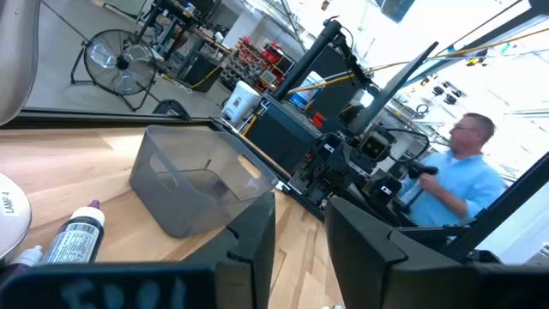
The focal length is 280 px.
Query: If only the gripper can be moved, which way, left or right, should it go in the camera image to line up with the labelled bottle seen at (77, 241)?
A. right
B. left
Result: B. left
Query: Suppose a half-photo thumbnail must include the white cap seen at (29, 257). Which half, right or left, should it show?
A. left
B. right
Result: A. left
Query: For the white cap seen at (29, 257) to be deleted by the crop, which half of the frame should be trimmed off, right or left?
A. left
B. right
Result: A. left
Query: Gust hitting the labelled bottle seen at (77, 241) on its outward-facing side: would it move left or right in the photo?
A. left
B. right
Result: B. right
